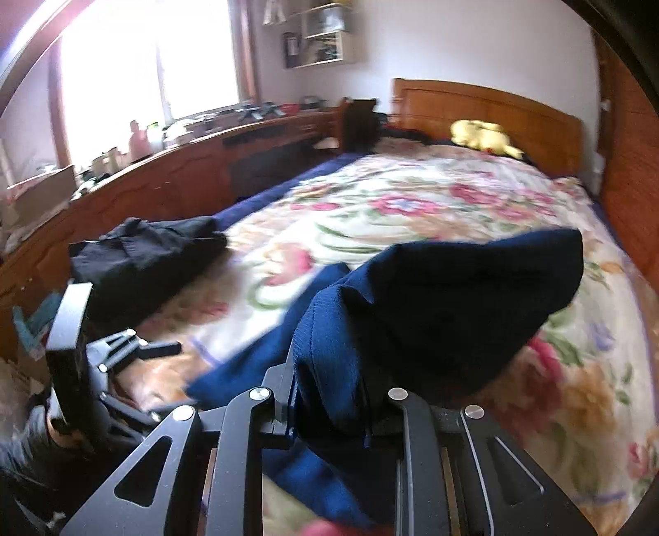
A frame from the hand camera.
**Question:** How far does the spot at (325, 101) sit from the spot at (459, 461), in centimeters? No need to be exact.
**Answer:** I'd say 213 cm.

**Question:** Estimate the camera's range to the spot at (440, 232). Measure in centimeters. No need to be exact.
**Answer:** It's 56 cm away.

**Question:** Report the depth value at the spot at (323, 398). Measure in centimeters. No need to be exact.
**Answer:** That's 9 cm.

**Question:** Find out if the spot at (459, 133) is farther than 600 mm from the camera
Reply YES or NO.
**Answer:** YES.

